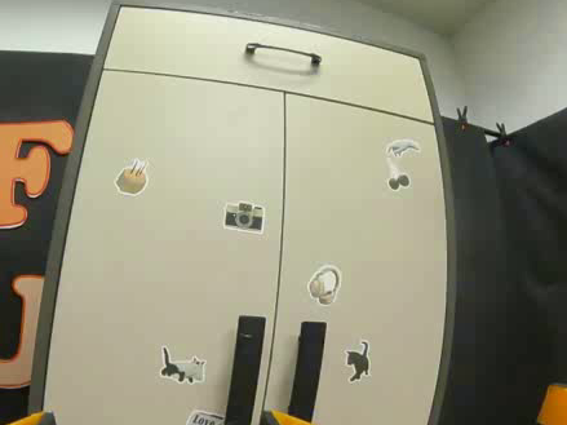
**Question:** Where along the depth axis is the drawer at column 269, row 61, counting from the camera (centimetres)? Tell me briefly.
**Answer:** 58.7 centimetres from the camera.

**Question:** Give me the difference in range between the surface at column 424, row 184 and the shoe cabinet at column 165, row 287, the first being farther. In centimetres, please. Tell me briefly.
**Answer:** Something like 15.9 centimetres.

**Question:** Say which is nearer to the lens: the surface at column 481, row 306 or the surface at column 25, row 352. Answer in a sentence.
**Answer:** The surface at column 25, row 352 is in front.

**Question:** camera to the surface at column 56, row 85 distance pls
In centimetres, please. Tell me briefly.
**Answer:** 87.8 centimetres.

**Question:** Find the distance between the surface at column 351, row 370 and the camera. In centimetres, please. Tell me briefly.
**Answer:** 49.1 centimetres or so.

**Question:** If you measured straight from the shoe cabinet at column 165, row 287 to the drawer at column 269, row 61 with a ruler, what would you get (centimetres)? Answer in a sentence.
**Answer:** That's roughly 39.9 centimetres.

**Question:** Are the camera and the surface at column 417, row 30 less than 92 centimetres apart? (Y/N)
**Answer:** N

